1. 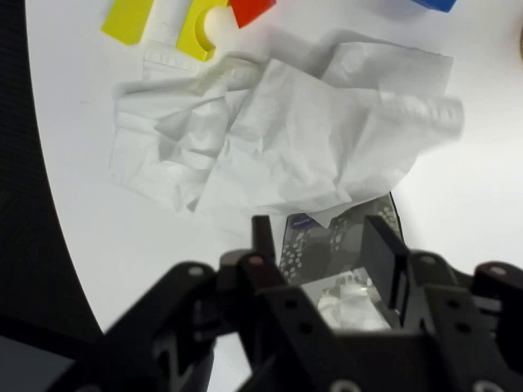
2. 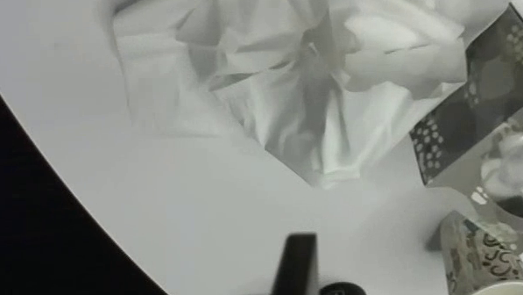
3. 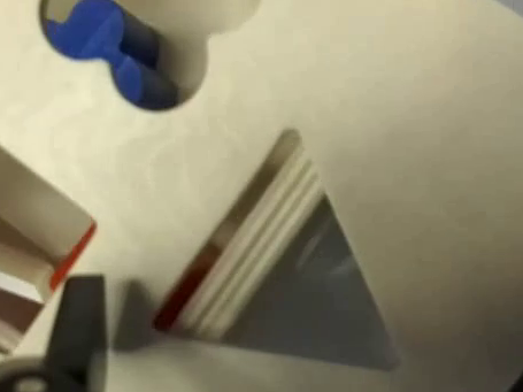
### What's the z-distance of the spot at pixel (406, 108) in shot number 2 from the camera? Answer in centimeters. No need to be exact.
~44 cm

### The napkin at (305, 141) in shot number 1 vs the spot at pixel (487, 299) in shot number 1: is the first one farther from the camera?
yes

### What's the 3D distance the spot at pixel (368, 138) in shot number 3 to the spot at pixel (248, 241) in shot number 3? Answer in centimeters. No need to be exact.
~3 cm

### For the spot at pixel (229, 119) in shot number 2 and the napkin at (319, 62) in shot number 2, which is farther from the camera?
the spot at pixel (229, 119) in shot number 2

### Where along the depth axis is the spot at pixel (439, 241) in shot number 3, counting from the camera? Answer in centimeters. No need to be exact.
~16 cm

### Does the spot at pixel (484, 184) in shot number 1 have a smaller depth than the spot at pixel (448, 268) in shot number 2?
yes

